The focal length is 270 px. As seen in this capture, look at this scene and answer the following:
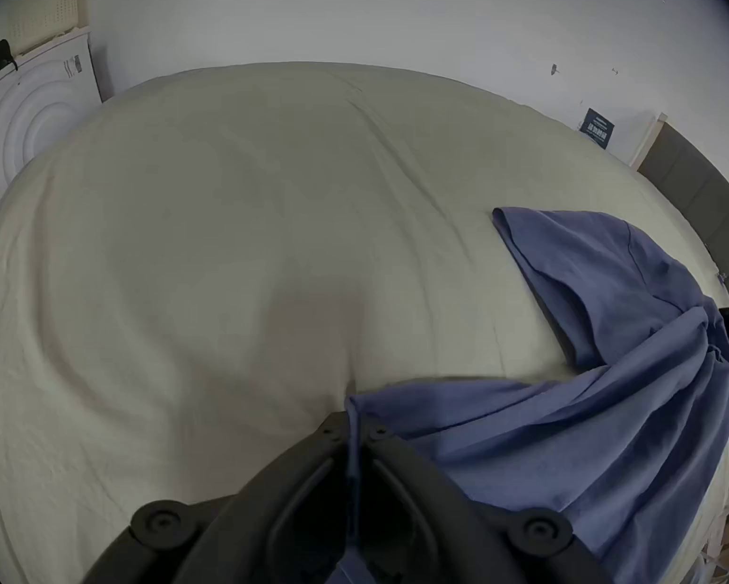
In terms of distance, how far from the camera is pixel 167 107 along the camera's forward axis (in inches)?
11.13

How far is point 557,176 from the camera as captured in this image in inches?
10.25

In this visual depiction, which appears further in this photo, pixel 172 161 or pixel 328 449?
pixel 172 161

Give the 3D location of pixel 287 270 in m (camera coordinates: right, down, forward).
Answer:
(-0.037, -0.010, 0.126)

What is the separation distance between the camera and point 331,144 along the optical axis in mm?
205

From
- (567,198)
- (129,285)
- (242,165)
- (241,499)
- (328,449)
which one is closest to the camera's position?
(241,499)

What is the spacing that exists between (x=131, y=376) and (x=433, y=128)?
0.34 metres

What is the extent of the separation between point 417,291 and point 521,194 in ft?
0.53

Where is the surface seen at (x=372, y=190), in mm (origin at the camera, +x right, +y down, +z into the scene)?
(5, -67, 170)

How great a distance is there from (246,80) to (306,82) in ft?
0.44

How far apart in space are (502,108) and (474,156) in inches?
16.59

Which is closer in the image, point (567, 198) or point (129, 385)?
point (129, 385)

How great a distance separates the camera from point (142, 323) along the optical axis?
0.10 metres

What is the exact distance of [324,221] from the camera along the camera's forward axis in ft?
0.48

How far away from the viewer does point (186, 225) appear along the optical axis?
0.14 meters

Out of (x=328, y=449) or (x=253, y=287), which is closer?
(x=328, y=449)

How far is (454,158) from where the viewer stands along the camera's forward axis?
22.0 centimetres

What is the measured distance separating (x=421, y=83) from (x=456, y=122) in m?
0.29

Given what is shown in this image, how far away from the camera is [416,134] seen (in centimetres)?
24.1

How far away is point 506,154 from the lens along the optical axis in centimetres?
25.7

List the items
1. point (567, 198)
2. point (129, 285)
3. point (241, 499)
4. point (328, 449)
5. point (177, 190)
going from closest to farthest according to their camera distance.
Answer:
point (241, 499) → point (328, 449) → point (129, 285) → point (177, 190) → point (567, 198)

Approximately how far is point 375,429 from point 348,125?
0.26 m

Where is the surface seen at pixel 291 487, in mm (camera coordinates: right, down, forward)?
(-20, 53, 58)
